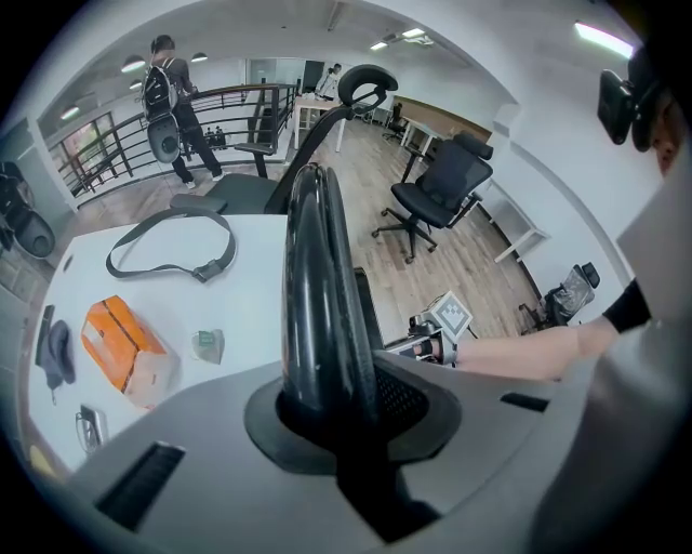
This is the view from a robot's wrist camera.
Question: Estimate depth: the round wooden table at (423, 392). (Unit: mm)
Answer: The camera can't see the round wooden table from here.

